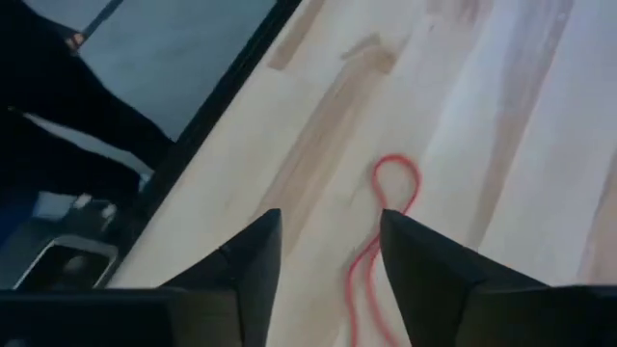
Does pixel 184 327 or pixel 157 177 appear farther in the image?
pixel 157 177

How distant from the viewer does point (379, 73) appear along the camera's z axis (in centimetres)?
21.9

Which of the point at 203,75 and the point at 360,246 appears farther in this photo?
the point at 203,75

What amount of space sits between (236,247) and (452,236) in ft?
0.44

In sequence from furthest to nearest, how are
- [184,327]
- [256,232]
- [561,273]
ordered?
1. [561,273]
2. [256,232]
3. [184,327]

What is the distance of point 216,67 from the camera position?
0.25 meters

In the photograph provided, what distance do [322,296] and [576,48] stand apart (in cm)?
22.0

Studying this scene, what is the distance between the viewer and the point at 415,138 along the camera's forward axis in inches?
7.69

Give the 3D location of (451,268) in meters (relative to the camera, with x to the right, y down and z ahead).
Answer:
(0.031, 0.020, 0.066)

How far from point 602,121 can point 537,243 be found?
0.274 feet

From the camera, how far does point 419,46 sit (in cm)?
22.1

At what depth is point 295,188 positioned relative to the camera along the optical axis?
19.8 centimetres

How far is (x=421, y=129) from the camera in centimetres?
19.7

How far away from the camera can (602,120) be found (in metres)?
0.18

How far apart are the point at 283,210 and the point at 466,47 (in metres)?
0.17

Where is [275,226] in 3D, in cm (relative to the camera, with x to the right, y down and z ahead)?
(-0.9, 1.6, 9.1)

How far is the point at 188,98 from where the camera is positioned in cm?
24.4
